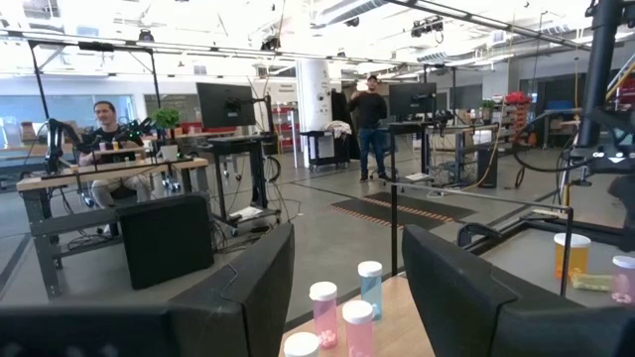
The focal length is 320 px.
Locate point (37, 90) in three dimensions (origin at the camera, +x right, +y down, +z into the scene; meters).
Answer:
(-3.209, -1.029, 3.602)

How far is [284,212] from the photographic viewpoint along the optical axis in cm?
342.1

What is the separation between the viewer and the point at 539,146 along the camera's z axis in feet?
13.289

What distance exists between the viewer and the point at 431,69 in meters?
4.598

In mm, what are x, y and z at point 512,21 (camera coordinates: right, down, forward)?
(2461, -2056, 4077)

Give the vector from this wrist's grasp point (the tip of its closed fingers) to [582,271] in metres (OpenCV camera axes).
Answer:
(0.386, 0.116, 0.370)

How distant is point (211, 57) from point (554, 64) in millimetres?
4573

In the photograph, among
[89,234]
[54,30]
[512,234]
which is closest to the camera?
[512,234]

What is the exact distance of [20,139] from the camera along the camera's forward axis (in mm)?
3535

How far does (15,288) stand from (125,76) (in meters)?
2.637

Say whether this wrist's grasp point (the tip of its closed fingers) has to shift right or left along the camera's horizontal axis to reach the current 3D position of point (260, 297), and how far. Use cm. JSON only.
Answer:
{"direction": "left", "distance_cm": 2.3}

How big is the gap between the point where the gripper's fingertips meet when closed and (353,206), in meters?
3.233

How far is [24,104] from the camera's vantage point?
355.4 cm

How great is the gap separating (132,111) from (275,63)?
1929 millimetres

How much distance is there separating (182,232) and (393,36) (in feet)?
12.567

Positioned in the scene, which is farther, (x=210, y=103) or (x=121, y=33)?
(x=121, y=33)

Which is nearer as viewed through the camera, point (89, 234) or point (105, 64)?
point (89, 234)

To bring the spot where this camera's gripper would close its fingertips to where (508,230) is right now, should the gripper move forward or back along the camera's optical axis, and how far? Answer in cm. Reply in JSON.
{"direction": "forward", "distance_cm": 52.5}

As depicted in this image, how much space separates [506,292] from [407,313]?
0.328 metres

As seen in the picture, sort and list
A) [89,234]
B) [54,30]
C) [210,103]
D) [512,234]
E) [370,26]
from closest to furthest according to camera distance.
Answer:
[512,234]
[210,103]
[89,234]
[54,30]
[370,26]

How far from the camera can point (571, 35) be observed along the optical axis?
4193 millimetres

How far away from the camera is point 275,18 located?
3878 mm

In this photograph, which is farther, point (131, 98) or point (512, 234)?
point (131, 98)

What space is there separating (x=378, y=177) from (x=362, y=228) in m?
1.519

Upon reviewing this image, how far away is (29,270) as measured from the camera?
2.601m

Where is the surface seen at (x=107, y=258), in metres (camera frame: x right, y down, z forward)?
(-1.792, 0.647, 2.682)

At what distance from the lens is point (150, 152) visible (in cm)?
231.0
